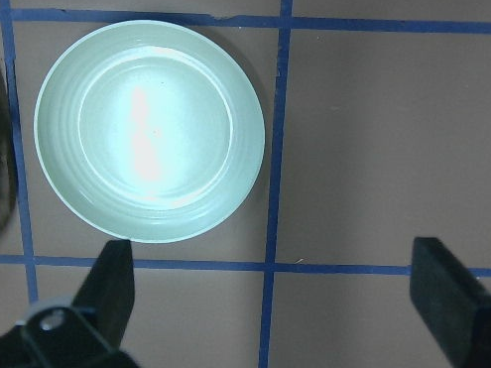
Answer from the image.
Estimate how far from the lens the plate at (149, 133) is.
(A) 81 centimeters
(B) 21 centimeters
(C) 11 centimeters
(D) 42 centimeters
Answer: D
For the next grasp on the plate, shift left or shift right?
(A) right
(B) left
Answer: B
